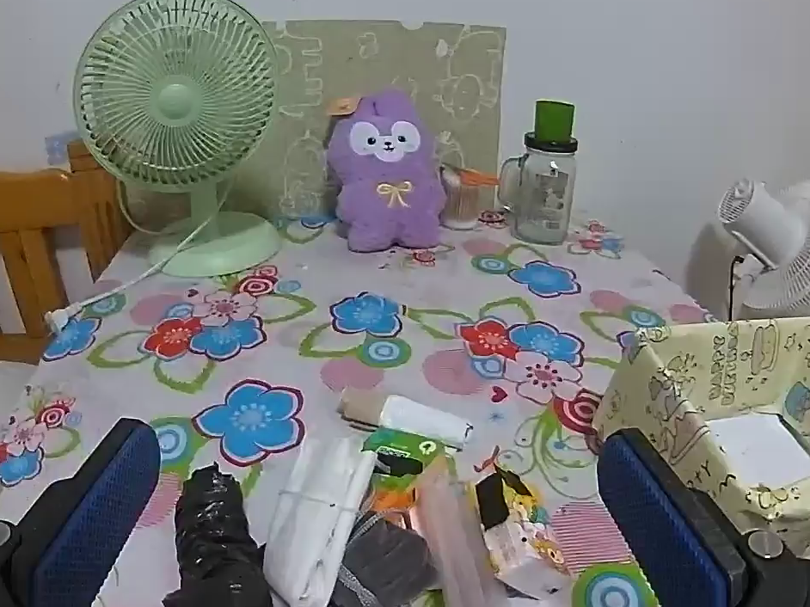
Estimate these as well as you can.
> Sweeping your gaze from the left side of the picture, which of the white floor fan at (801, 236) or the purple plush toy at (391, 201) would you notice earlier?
the purple plush toy
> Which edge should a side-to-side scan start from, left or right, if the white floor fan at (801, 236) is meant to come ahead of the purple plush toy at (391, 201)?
right
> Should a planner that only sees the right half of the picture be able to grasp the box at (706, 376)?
yes
